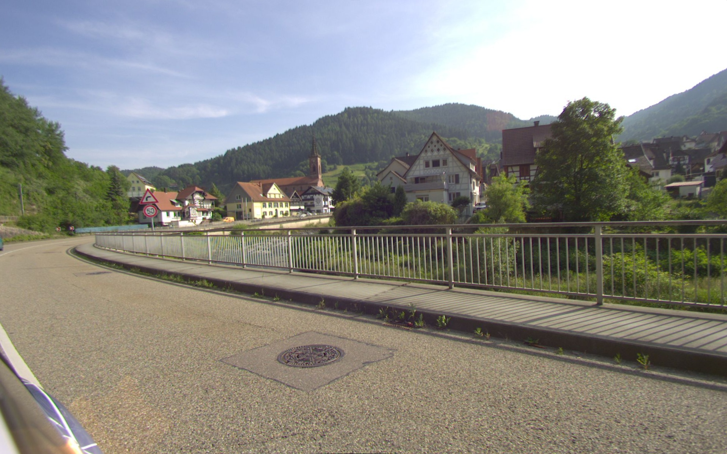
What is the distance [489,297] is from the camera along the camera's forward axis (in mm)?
25429

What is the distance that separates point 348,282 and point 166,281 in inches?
1039

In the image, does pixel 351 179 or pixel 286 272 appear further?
pixel 351 179

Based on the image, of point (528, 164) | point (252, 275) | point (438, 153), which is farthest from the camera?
point (438, 153)

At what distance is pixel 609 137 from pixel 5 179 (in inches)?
3924

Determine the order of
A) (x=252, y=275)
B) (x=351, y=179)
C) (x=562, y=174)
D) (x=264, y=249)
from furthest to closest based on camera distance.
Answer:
(x=351, y=179)
(x=562, y=174)
(x=264, y=249)
(x=252, y=275)

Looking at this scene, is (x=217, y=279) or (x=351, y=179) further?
(x=351, y=179)

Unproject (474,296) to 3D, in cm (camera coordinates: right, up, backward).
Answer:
(806, -478, -2618)

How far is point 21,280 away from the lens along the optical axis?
11.3 m

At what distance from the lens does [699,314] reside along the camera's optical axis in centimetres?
1998

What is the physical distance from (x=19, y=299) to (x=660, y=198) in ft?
135

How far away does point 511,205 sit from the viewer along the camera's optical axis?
38.5m

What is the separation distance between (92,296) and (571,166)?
1327 inches

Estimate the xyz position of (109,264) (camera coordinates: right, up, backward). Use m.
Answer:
(-10.72, -1.63, -16.33)

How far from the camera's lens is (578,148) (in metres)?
31.3

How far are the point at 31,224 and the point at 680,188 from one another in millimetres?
99385

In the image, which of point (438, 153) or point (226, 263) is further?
point (438, 153)

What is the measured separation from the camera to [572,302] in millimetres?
23405

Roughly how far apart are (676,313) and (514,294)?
7987mm

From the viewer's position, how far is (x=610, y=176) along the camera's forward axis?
31.0 metres

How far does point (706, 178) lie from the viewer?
78277 millimetres

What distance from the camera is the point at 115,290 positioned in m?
8.95

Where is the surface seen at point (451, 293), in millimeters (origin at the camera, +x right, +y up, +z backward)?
(6707, -4658, -26911)
